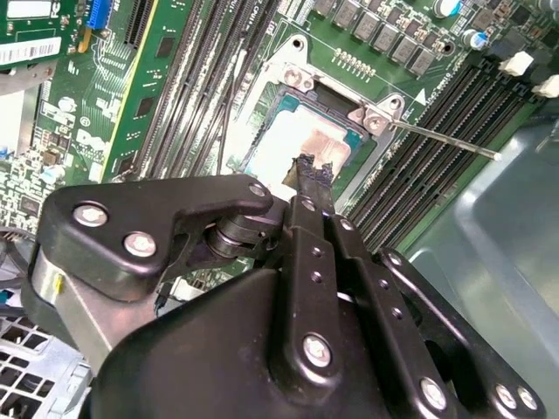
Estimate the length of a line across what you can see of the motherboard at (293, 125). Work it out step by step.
True span ≈ 25.8 cm
Edges: (32, 125), (521, 125)
Apparent span = 521 - 32 = 489 px
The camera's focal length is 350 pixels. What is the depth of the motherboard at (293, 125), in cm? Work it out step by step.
Depth = focal length × true span / apparent span = 350 × 25.8 / 489 = 18.5 cm
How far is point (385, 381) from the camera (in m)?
0.070
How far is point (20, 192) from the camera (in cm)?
21.1
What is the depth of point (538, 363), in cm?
12.1
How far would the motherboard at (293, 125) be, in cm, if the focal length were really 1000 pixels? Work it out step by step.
Depth = focal length × true span / apparent span = 1000 × 25.8 / 489 = 52.8 cm
